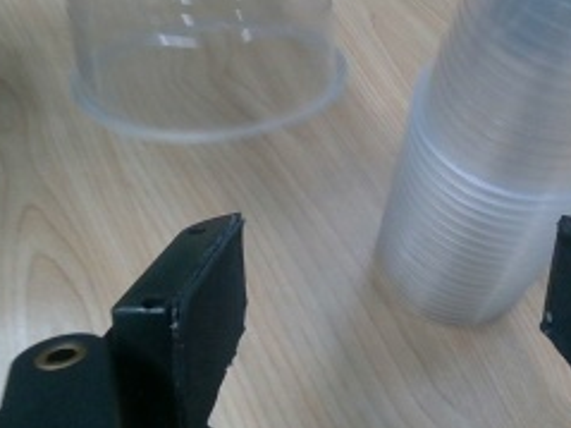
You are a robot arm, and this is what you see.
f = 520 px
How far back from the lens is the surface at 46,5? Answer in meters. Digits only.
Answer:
0.344
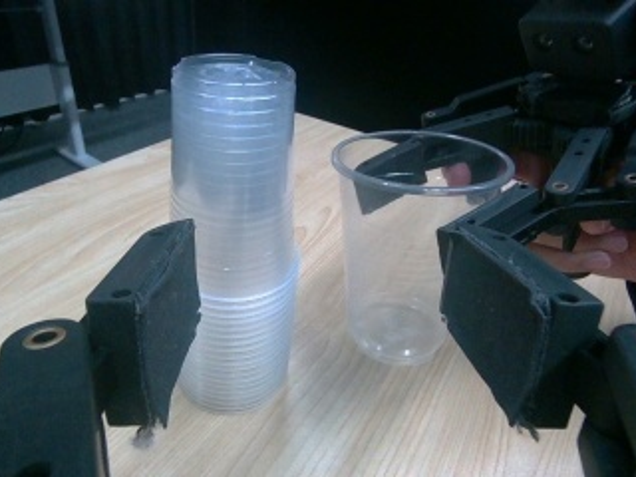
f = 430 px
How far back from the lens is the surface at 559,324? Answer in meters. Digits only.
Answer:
0.070
